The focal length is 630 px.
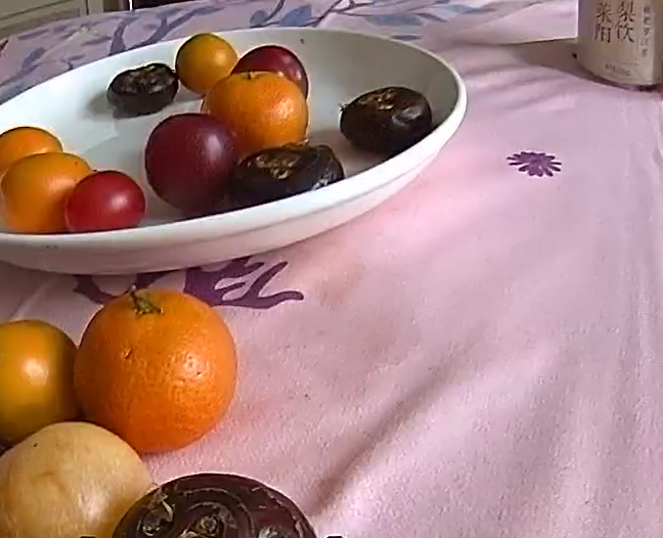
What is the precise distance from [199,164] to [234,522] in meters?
0.154

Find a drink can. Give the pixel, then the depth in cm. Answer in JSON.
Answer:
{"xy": [622, 15], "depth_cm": 35.3}

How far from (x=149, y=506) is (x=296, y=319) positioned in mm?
103

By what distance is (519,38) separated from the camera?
44.7 cm

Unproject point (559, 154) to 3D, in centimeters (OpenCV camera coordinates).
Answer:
(11.2, -5.9, 29.3)

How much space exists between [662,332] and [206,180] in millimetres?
171

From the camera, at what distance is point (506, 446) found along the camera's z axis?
162 mm

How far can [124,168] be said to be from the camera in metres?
0.298

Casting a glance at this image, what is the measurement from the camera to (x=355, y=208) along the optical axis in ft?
0.711

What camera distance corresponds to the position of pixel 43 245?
7.38 inches

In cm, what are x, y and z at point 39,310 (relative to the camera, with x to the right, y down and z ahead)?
(-10.9, 1.3, 21.9)

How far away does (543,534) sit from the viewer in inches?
5.43

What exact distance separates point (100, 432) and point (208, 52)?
0.276 m

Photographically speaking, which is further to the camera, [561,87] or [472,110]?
[561,87]

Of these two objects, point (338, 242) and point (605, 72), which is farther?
point (605, 72)

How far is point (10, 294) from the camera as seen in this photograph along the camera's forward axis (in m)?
0.229

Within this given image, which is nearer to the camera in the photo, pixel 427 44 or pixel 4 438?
pixel 4 438

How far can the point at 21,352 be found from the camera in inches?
6.12
